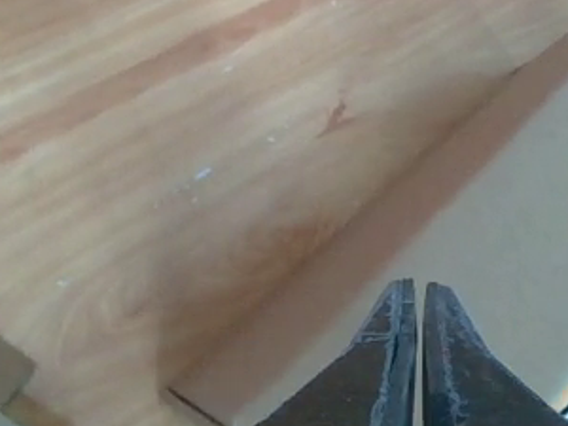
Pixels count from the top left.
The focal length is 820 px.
Checking: how far is the surface at [328, 207] from my camera right now in mm? Tell me briefly. Looks like 422 mm.
Quick one: depth of the surface at [14, 248] in mm? Tell me briefly. About 384 mm from the camera.
What's the distance to the surface at [256, 122] from the camera position in mm? Tell me briefly. 417 mm, roughly.
How distant is the surface at [241, 294] from the surface at [14, 248] in mm? Tell me briefly. roughly 102 mm
Tell me how far it is between the surface at [328, 207] and the surface at [239, 197]. (in mm) Tell me briefly. Approximately 46 mm.
How far into the scene is the surface at [326, 146], counting from the camera in mm? Tell me briefly. It's 425 mm away.
So how far away from us is the surface at [186, 40] in this picture in mm? Tell me briefly. Looks like 413 mm.
Find the distance between the surface at [239, 197] and the camera. (in mm) Tell me briefly. The camera is 411 mm from the surface at [239, 197].
